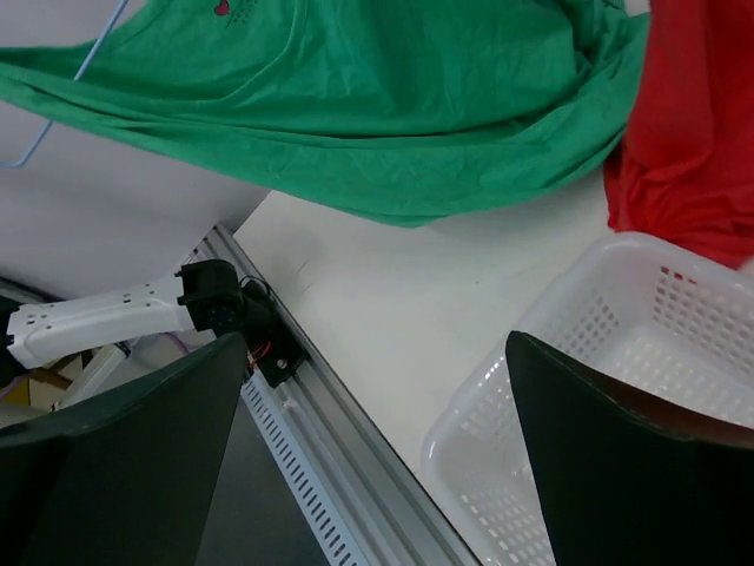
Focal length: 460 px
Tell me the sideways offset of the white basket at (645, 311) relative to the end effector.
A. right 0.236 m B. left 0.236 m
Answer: A.
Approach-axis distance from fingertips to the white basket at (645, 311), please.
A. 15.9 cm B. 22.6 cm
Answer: A.
